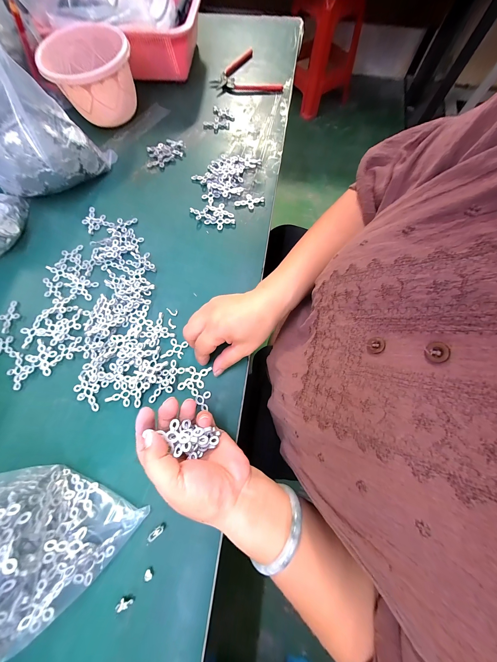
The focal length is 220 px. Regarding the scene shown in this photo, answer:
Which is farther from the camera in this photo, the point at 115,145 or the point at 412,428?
the point at 115,145

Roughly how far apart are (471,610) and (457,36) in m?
2.826

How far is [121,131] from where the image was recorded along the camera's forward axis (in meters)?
0.425

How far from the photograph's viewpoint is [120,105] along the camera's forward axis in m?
0.392

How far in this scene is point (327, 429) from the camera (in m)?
0.170

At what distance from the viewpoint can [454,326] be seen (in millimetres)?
132

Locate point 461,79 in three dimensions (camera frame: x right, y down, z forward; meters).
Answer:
(1.327, -1.562, 1.380)

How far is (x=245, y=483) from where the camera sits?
0.199m

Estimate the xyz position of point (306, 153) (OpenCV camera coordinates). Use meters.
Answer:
(0.352, -1.083, 1.357)

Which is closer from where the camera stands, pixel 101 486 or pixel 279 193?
pixel 101 486

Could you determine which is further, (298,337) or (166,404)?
(298,337)

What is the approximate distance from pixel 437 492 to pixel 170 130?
23.88 inches

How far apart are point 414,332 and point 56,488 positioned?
361mm

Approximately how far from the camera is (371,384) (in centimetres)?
15.9

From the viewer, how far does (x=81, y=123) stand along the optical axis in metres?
0.429

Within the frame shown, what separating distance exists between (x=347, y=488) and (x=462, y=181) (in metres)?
0.220

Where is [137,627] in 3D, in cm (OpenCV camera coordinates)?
(-10.5, 28.1, 21.0)

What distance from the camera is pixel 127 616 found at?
0.700 ft

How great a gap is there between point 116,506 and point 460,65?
2382 millimetres

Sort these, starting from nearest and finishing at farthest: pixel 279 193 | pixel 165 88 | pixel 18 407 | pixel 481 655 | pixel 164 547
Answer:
pixel 481 655 → pixel 164 547 → pixel 18 407 → pixel 165 88 → pixel 279 193

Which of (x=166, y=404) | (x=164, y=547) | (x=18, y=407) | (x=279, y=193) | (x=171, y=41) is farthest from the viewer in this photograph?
(x=279, y=193)

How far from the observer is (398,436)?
138 mm
